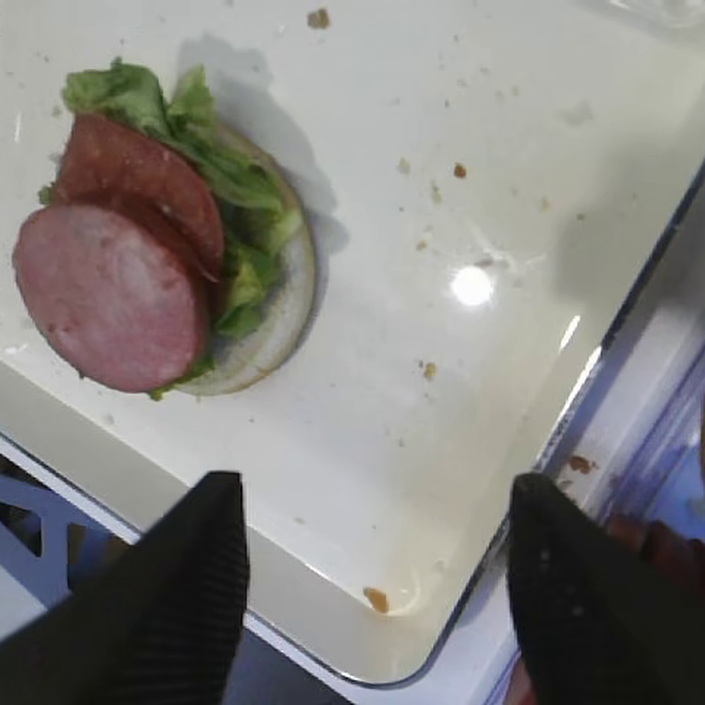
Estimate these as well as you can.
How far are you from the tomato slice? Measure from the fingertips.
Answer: 5.1in.
